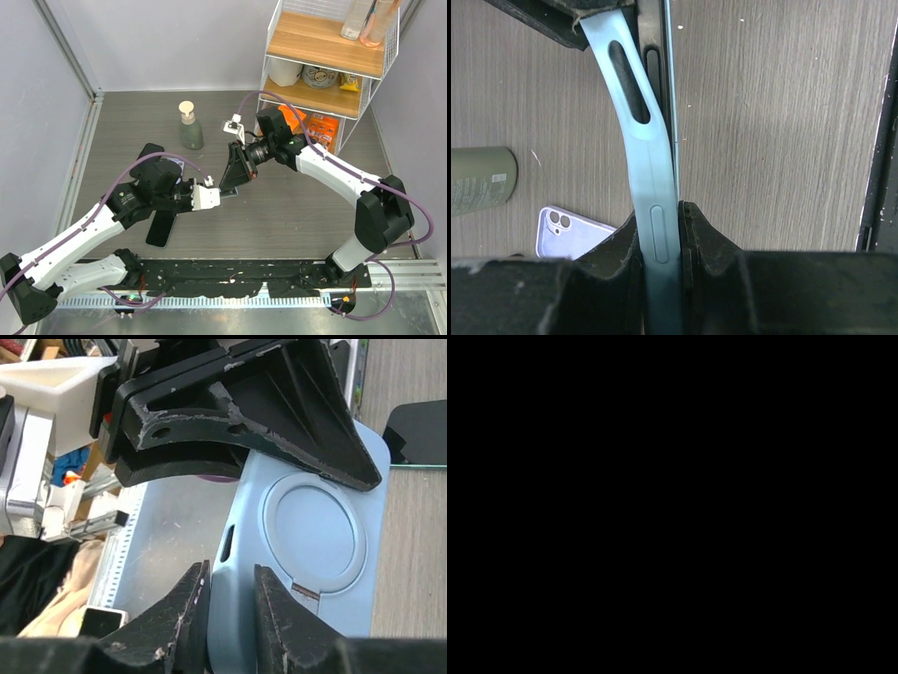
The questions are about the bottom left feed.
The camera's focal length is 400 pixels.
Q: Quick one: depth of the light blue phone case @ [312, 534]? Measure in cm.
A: approx. 17 cm
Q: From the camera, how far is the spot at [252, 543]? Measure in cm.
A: approx. 16 cm
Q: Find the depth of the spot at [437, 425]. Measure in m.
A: approx. 0.37 m
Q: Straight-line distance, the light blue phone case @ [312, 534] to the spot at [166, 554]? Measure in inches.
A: approx. 20 in
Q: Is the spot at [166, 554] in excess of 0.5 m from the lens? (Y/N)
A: Y
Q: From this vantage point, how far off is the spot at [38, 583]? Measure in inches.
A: approx. 42 in
